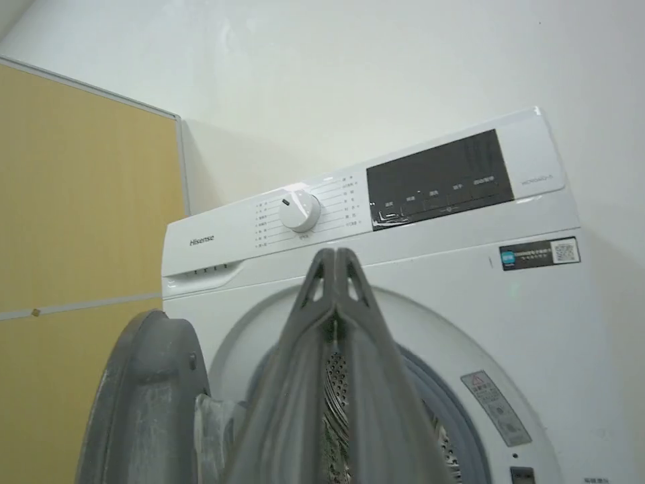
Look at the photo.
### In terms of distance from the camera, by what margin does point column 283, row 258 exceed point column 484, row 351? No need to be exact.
12 cm

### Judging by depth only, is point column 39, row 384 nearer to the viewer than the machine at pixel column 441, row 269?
no

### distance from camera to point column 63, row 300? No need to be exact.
86 cm

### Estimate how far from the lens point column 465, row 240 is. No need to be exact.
34 cm

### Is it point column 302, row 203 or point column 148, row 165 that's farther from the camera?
point column 148, row 165

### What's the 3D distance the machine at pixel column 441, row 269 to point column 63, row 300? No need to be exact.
96 cm

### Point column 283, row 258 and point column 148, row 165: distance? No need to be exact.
85 cm

